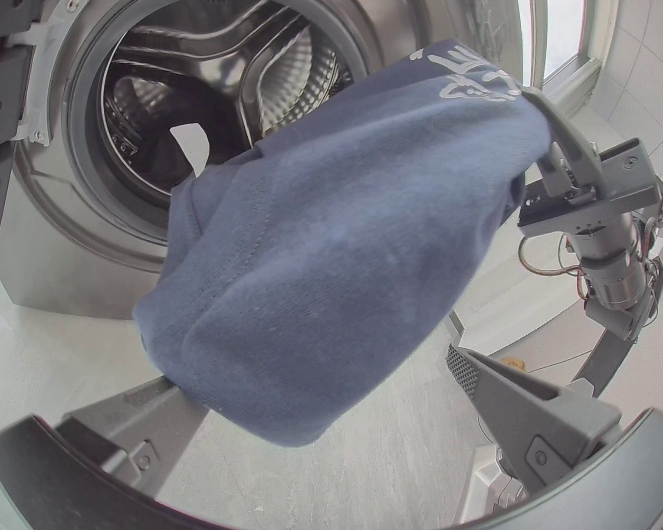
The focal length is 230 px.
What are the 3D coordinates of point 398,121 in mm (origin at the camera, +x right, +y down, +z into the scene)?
(28, -59, 80)

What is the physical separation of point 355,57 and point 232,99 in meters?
0.338

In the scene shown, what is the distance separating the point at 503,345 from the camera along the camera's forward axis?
138.4 cm

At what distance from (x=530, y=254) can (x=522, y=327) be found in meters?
0.909

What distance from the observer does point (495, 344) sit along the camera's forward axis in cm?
146.7

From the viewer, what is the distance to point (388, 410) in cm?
84.3

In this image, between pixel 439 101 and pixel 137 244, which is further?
pixel 137 244

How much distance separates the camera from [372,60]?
0.156 m

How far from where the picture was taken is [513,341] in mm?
1340

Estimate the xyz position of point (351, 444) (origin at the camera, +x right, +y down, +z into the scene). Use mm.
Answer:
(59, 582, 627)

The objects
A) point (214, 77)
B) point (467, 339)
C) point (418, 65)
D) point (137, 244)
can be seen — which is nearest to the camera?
point (418, 65)

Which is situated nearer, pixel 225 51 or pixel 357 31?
pixel 357 31

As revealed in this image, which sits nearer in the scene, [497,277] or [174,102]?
[174,102]

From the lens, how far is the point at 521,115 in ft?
0.229

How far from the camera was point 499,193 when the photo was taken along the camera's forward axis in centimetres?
6.5

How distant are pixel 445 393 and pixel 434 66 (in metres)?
1.593

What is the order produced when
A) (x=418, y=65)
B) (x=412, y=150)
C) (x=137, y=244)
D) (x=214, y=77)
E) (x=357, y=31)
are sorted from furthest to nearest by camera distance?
(x=214, y=77)
(x=137, y=244)
(x=357, y=31)
(x=418, y=65)
(x=412, y=150)

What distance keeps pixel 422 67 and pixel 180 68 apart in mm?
429

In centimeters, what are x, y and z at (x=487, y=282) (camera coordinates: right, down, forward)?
(167.2, 23.0, 213.1)

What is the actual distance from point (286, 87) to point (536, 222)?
0.508 metres

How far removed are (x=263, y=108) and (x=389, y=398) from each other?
1112 mm

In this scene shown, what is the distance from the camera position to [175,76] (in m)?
0.273

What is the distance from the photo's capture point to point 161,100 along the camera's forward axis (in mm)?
296
